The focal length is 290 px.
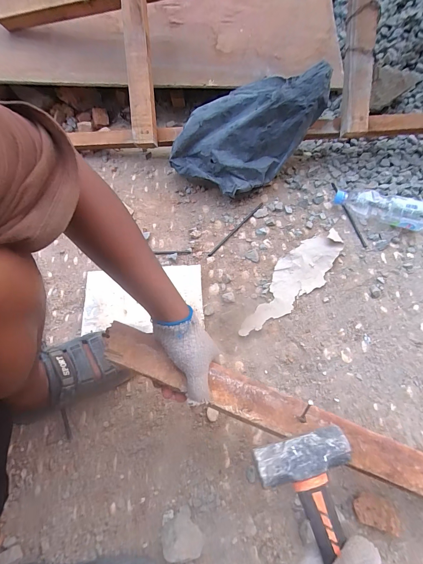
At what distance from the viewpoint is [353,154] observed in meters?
0.797

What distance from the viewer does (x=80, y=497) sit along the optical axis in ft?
1.603

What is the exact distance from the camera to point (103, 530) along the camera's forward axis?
0.469 meters

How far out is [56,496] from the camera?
1.607 ft

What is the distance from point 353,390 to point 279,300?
22.1 centimetres

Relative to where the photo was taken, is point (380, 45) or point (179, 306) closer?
point (179, 306)

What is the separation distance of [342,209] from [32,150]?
0.692 meters

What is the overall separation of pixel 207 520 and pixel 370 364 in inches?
15.79

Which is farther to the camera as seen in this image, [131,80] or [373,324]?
[131,80]

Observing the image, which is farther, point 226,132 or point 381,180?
point 381,180

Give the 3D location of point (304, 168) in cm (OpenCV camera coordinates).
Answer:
(25.9, -31.7, 79.7)

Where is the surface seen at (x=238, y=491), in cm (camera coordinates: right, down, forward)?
(4.6, 35.3, 48.2)

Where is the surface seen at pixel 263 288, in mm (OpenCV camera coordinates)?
(116, 14, 646)

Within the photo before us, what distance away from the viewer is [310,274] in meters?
0.645

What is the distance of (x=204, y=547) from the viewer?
452 millimetres

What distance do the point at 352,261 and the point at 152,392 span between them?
1.727ft

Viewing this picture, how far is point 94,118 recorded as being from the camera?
95.7 centimetres

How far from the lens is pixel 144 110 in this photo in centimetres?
77.3

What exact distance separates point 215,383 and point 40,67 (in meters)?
1.118

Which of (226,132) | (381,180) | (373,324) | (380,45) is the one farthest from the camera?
(380,45)

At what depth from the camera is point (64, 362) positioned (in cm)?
51.5

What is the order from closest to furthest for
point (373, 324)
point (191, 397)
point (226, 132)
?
point (191, 397), point (373, 324), point (226, 132)

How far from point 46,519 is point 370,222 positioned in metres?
0.890
